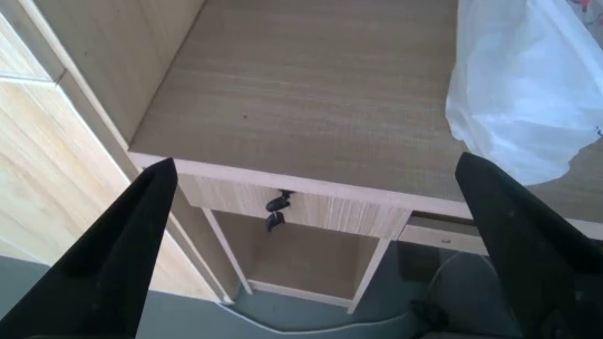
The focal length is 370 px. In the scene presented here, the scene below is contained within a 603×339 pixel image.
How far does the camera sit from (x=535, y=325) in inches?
3.52

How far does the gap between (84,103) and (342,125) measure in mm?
263

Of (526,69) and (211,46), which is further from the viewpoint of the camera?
(211,46)

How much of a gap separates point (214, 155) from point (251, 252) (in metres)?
0.54

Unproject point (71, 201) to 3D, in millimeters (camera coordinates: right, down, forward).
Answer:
(-331, 46, 496)

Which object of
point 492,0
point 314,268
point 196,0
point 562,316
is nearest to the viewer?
point 562,316

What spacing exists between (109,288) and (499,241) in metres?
0.10

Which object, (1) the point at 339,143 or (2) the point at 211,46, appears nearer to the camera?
(1) the point at 339,143

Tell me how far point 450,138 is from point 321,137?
0.461 ft

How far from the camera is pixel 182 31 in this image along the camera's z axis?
48.1 cm

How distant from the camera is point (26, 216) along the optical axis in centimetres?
58.6

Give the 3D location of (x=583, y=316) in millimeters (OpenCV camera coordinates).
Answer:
(58, 30, 76)

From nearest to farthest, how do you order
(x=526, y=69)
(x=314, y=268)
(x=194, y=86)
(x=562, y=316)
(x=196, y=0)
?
(x=562, y=316) < (x=526, y=69) < (x=194, y=86) < (x=196, y=0) < (x=314, y=268)

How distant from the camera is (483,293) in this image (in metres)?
1.00

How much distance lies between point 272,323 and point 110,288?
3.181 feet

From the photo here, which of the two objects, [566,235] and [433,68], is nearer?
[566,235]

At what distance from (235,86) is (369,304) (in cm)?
76.7

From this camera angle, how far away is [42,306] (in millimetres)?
68

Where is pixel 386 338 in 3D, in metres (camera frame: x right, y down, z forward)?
(0.221, 0.444, 0.942)

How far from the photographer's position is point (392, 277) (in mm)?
1022

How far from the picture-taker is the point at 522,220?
3.79 inches

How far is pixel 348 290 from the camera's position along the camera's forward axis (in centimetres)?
89.5

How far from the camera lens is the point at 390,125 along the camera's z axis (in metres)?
0.41
